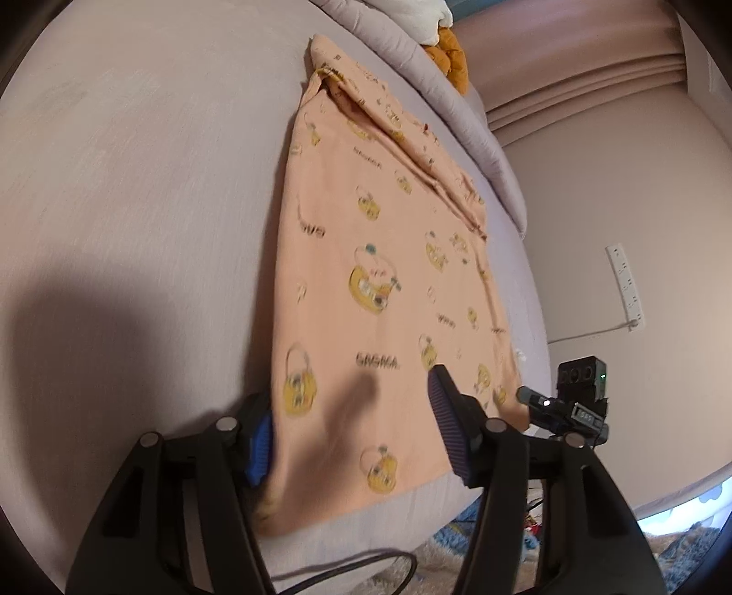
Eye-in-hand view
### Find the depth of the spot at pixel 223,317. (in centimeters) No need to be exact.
around 10 centimetres

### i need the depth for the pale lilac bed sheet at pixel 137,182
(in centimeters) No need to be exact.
around 8 centimetres

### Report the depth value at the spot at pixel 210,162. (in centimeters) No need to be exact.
around 11 centimetres

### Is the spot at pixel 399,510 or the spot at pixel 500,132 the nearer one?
the spot at pixel 399,510

